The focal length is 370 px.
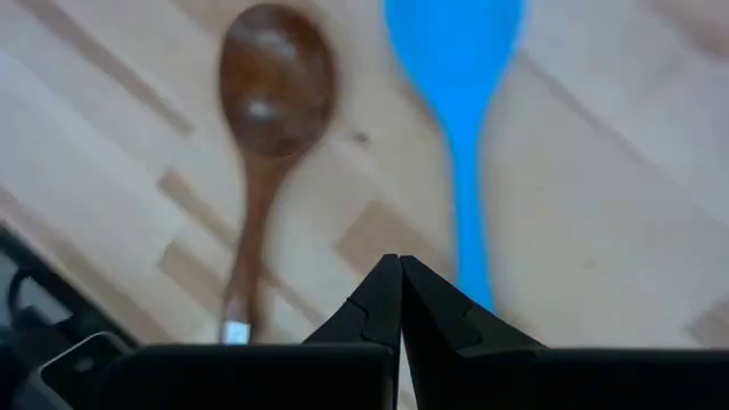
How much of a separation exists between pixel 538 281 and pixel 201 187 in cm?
19.0

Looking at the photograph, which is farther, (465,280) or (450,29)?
(465,280)

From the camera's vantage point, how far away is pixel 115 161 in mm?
219

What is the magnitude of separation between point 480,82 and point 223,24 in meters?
0.132

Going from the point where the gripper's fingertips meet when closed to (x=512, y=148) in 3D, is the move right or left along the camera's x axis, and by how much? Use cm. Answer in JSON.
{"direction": "right", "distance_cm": 6.0}

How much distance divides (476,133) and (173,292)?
201 millimetres

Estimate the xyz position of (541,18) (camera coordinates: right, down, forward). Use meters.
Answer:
(0.078, -0.083, 0.162)

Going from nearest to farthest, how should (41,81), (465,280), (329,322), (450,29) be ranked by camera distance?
(329,322)
(450,29)
(465,280)
(41,81)

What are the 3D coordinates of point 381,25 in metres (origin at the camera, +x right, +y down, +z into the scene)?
(0.008, -0.086, 0.176)

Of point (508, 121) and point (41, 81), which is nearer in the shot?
point (508, 121)

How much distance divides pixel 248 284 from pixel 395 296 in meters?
0.156

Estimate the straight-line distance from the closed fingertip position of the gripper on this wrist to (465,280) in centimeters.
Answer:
8.5

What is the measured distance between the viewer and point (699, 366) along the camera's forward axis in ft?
0.113

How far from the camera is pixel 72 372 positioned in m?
0.208

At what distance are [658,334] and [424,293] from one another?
17.4cm

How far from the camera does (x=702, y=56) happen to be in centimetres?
15.5

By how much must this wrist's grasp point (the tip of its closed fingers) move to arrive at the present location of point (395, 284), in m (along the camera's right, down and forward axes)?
(-0.004, -0.001, -0.026)

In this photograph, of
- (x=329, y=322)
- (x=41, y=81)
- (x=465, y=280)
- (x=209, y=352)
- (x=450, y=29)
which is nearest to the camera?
(x=209, y=352)

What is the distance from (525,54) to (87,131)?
24.5cm

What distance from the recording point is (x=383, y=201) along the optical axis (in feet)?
0.633

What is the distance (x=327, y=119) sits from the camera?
188mm

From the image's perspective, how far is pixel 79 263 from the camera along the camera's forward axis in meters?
0.241

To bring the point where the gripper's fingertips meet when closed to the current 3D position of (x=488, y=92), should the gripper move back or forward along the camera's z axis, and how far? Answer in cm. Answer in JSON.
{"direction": "forward", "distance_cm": 5.0}

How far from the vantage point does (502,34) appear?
0.152 m

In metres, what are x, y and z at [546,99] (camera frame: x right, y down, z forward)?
(0.083, -0.049, 0.169)

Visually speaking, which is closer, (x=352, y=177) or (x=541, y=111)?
(x=541, y=111)

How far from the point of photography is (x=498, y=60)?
0.154 meters
